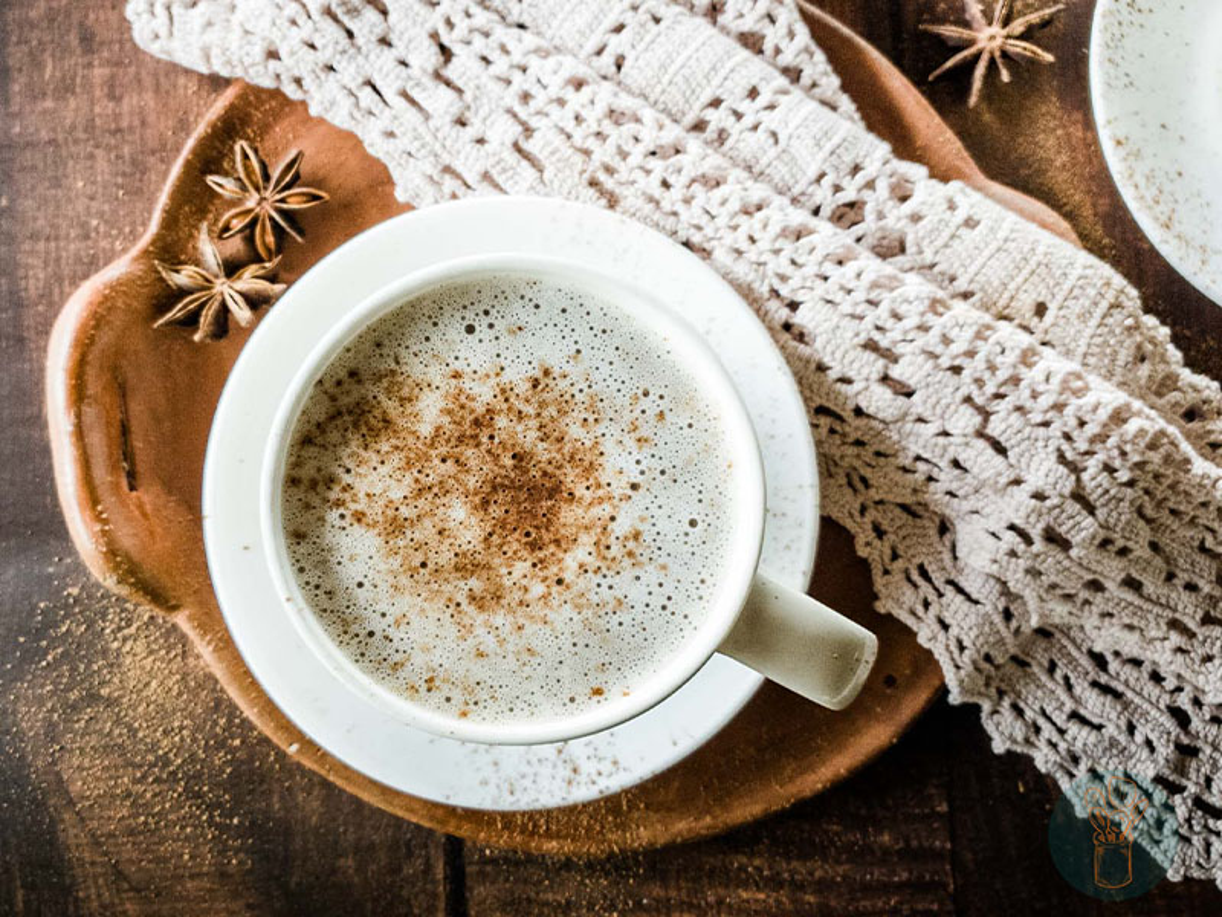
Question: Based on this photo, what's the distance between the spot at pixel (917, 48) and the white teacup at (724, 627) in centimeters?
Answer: 16.4 centimeters

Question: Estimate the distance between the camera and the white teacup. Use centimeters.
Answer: 25.4 centimeters

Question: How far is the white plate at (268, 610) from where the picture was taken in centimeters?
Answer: 28.9 centimeters

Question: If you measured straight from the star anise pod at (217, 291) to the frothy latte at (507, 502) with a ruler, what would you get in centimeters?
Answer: 9.0 centimeters

